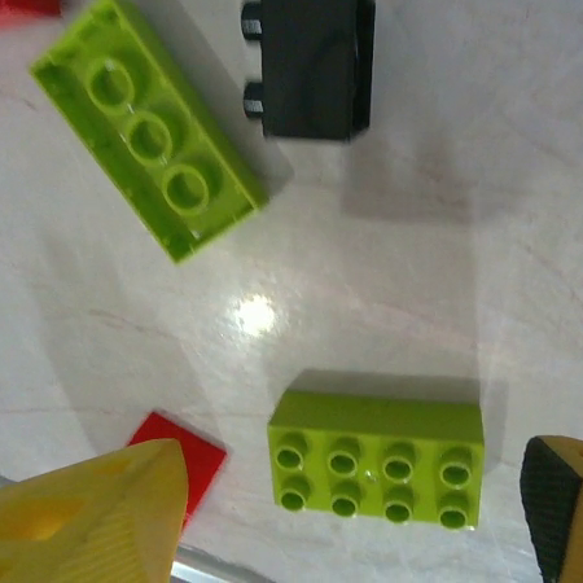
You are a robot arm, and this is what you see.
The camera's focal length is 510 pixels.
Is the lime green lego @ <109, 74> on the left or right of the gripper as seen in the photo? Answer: My answer: left.
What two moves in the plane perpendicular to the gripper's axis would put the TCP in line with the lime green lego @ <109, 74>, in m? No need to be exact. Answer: Move the gripper 0.06 metres left and 0.06 metres up.
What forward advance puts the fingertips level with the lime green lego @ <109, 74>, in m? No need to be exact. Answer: Looks like 0.07 metres.
